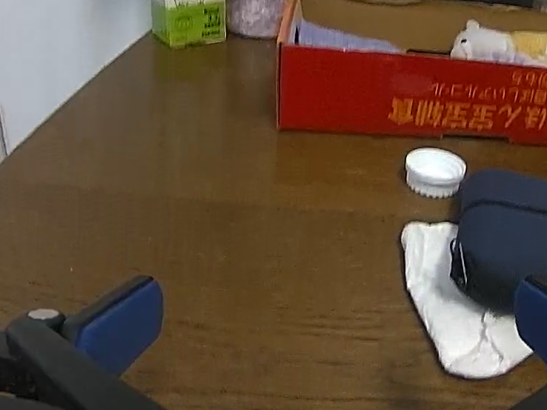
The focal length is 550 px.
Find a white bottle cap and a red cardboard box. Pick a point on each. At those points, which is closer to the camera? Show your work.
White bottle cap: at (435, 173), depth: about 36.0 cm
Red cardboard box: at (365, 63), depth: about 40.6 cm
Compare the depths: 36.0 < 40.6
Closer: white bottle cap
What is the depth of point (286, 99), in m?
0.420
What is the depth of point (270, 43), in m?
0.640
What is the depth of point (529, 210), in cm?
29.7
